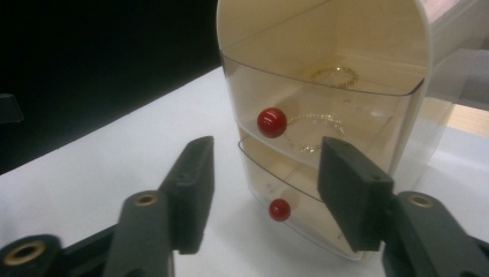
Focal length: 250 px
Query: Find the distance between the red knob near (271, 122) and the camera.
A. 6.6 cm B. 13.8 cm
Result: B. 13.8 cm
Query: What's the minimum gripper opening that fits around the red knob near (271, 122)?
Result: 1.6 cm
